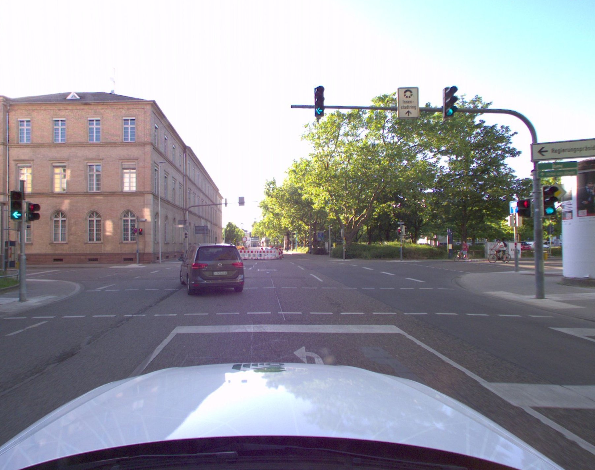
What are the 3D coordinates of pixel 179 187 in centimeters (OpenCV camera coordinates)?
(-1387, -539, 3558)

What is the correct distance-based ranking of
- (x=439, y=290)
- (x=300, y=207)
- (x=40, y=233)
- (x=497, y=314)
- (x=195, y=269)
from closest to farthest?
(x=497, y=314)
(x=195, y=269)
(x=439, y=290)
(x=40, y=233)
(x=300, y=207)

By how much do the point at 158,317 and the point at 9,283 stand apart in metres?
8.30

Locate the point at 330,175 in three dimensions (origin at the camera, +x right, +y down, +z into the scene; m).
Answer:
(2.82, -5.43, 30.43)

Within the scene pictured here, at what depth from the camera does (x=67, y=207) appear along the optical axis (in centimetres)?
2457

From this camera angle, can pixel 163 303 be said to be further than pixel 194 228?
No

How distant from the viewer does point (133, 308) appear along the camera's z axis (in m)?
7.46

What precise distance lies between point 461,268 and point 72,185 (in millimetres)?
29493

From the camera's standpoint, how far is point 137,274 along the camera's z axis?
16.0 m

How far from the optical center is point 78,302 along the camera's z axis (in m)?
8.30

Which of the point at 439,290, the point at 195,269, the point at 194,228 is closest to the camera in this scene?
the point at 195,269

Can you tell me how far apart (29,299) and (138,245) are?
17530 millimetres

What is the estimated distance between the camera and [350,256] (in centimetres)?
3450

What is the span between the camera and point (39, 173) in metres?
24.3

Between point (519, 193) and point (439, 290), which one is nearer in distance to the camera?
point (439, 290)

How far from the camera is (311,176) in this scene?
1273 inches

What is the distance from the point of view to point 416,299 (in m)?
9.40

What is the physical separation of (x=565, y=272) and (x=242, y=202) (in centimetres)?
2321

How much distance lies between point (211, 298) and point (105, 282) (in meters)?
7.14

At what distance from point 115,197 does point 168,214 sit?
638 centimetres

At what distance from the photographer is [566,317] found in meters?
7.59

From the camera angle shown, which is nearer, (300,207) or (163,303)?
(163,303)

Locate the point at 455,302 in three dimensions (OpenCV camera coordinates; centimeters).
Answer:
(410, 177, 915)
